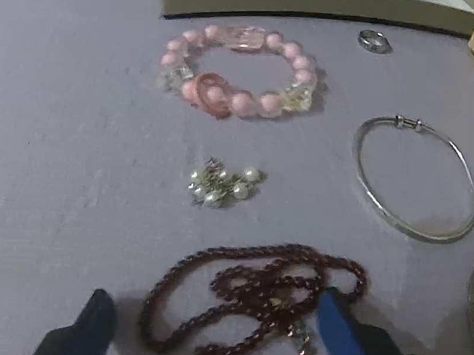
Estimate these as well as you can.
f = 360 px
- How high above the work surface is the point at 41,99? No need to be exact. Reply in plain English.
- Its height is 0 mm.
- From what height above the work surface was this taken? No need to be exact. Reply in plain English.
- It's 125 mm up.
